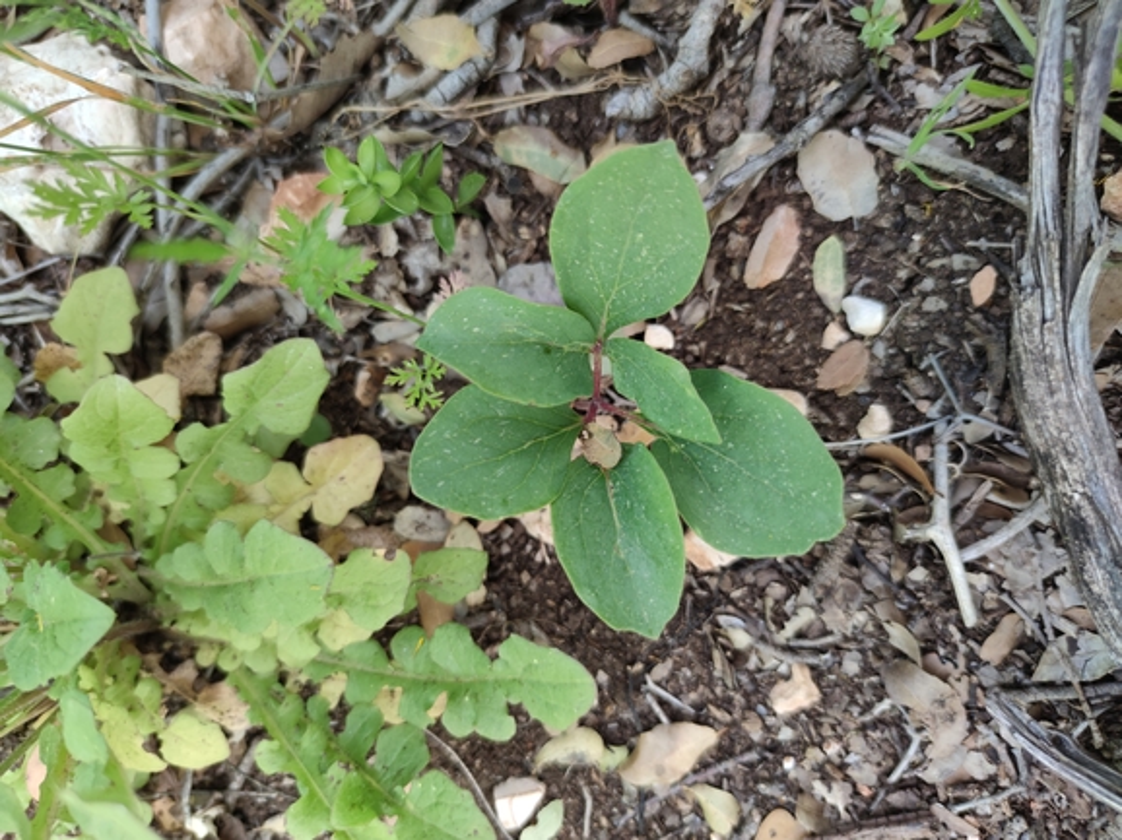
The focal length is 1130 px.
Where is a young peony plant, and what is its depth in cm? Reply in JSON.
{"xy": [573, 390], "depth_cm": 34.6}
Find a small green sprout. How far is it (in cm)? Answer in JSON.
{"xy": [396, 189], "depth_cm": 41.5}
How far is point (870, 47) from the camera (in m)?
0.394
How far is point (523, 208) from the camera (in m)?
0.453
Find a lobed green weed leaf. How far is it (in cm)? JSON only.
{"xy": [464, 679], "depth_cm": 42.8}
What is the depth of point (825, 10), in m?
0.401
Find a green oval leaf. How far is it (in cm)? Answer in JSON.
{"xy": [629, 237], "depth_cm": 33.1}
